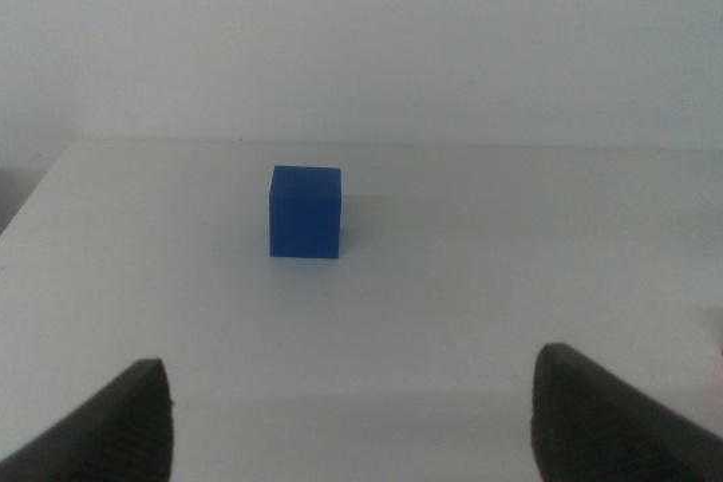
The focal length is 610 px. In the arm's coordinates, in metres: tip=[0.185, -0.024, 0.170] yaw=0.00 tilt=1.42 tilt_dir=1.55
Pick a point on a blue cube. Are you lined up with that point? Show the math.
Blue cube: pixel (305, 210)
Spot straight below the gripper: below the image
Error right in the image ≈ -0.016 m
Error up in the image ≈ 0.283 m
Image right, in the arm's axes = (cos(yaw), sin(yaw)) = (cos(0.00), sin(0.00)) = (1.000, 0.000)
Image up, in the arm's axes = (-sin(yaw), cos(yaw)) = (0.000, 1.000)
Move = error right × image right + error up × image up = -0.016 × (1.000, 0.000) + 0.283 × (0.000, 1.000) = (-0.016, 0.283) m
Target = tip + move = (0.185, -0.024) + (-0.016, 0.283) = (0.169, 0.259) m
Length of the move = √((-0.016)² + 0.283²) = 0.283 m
Lined up (within 0.02 m)? 0.283 ≥ 0.02, so no
